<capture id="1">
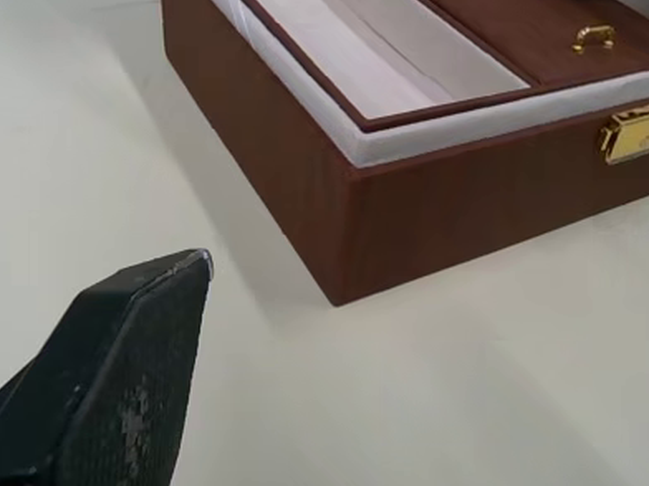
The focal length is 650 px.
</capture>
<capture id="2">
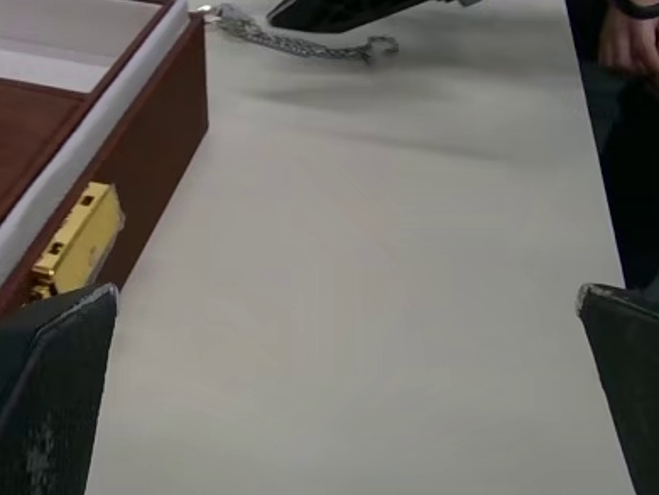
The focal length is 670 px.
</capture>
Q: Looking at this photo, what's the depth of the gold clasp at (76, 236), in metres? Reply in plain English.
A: 0.158 m or so.
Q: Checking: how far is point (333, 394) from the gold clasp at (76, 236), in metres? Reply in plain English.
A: 0.082 m
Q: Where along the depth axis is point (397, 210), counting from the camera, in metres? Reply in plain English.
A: 0.246 m.
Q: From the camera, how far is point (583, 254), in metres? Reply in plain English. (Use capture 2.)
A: Its depth is about 0.239 m.
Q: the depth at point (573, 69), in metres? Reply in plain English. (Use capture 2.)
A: The depth is 0.325 m.
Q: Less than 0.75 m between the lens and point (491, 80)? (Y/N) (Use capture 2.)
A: Y
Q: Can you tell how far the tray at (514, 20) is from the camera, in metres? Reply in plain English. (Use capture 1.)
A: Maybe 0.221 m.
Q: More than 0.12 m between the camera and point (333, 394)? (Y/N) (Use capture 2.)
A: Y
